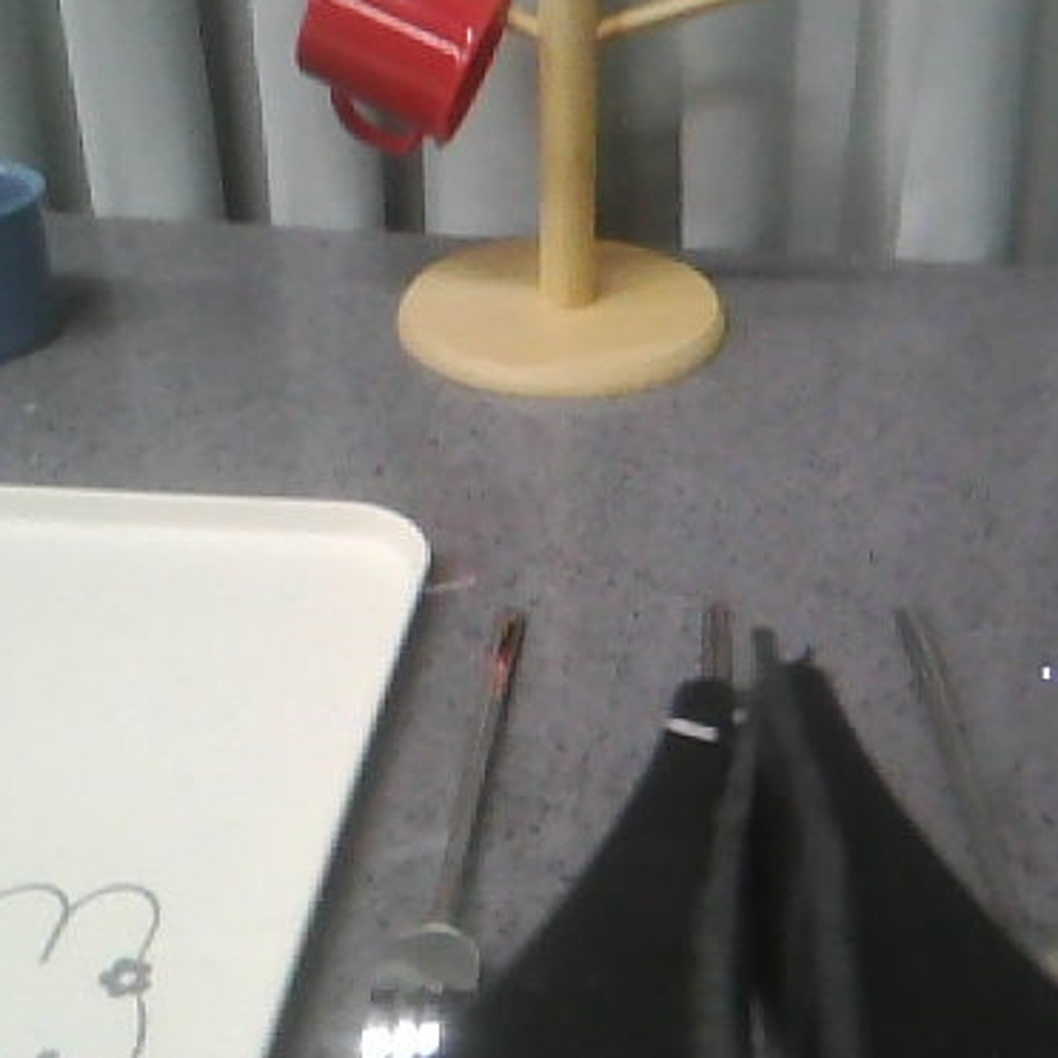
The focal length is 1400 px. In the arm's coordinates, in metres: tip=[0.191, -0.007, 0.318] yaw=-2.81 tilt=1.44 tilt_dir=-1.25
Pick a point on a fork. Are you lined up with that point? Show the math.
Fork: pixel (429, 979)
Spot straight below the gripper: below the image
Offset right in the image: about -0.077 m
Offset up in the image: about 0.147 m
Image right, in the arm's axes = (cos(yaw), sin(yaw)) = (cos(-2.81), sin(-2.81)) = (-0.946, -0.326)
Image up, in the arm's axes = (-sin(yaw), cos(yaw)) = (0.326, -0.946)
Move = offset right * image right + offset up * image up = -0.077 * (-0.946, -0.326) + 0.147 * (0.326, -0.946) = (0.121, -0.114) m
New position = tip + move = (0.191, -0.007) + (0.121, -0.114) = (0.312, -0.121) m
Length of the move = sqrt(0.121^2 + (-0.114)^2) = 0.166 m
Lined up (within 0.02 m)? 0.166 >= 0.02, so no
